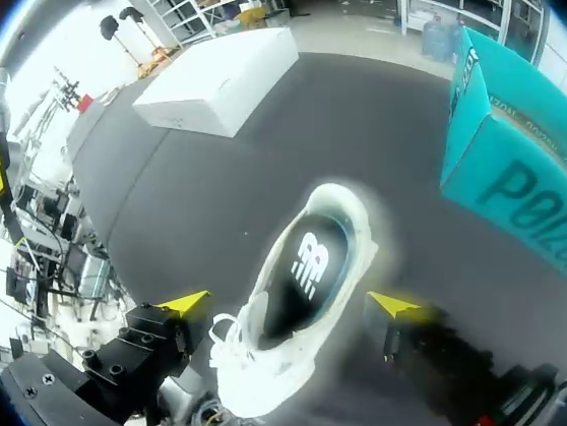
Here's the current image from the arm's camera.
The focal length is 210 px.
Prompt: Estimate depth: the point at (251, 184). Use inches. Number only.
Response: 13.0

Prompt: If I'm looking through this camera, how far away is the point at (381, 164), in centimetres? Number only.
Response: 27.8

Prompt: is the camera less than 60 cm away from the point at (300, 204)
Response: Yep.

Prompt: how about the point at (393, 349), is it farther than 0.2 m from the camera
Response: Nope.

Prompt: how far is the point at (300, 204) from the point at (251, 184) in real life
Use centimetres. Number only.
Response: 8.8

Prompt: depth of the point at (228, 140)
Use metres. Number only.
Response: 0.386

